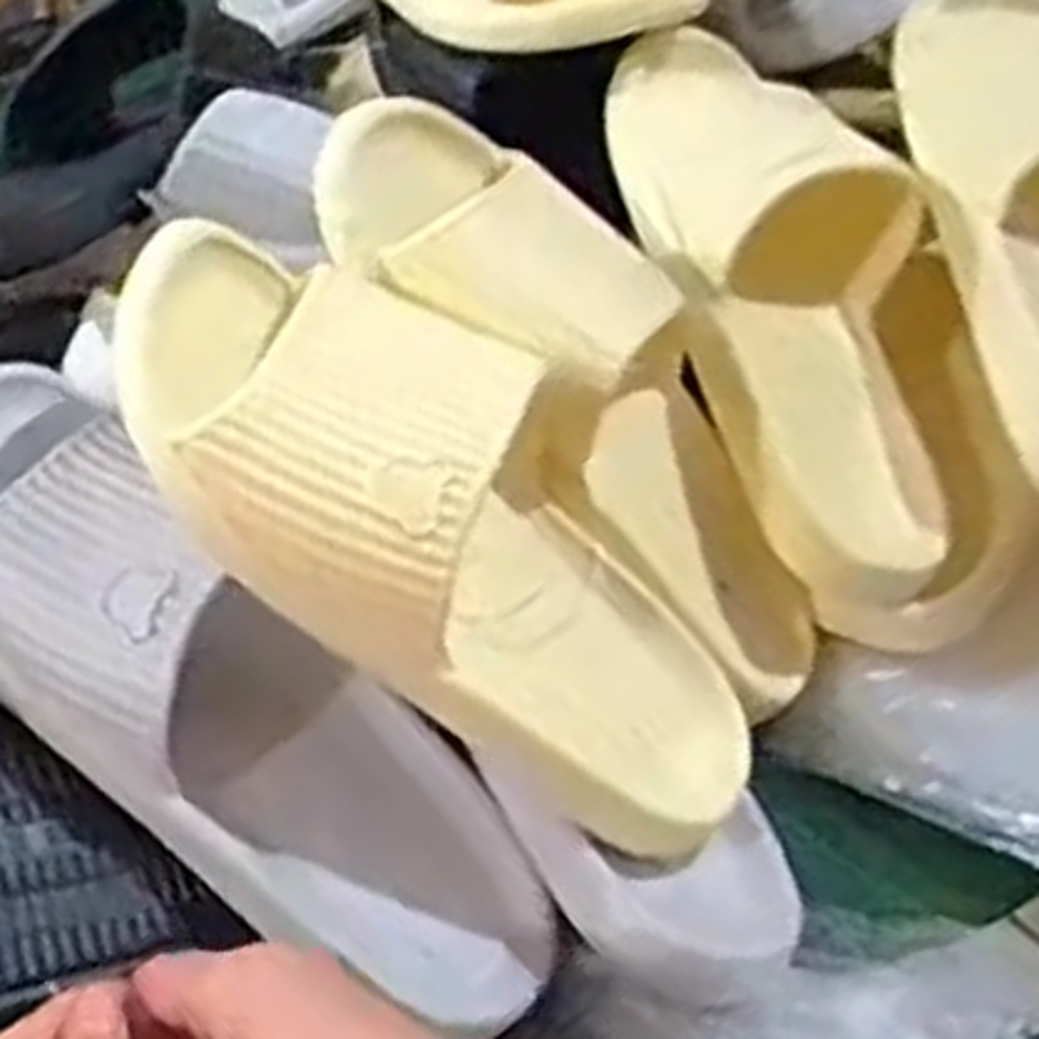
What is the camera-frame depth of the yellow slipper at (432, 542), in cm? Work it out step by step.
Opposite edges: (120, 292), (749, 732)
Actual size parallel to the image plane ≈ 24.3 cm
Size in pixels = √((749 - 120)² + (732 - 292)²) = 768 px
Focal length ≈ 1740 px
Distance = focal length × actual size / size in pixels = 1740 × 24.3 / 768 = 55.1 cm
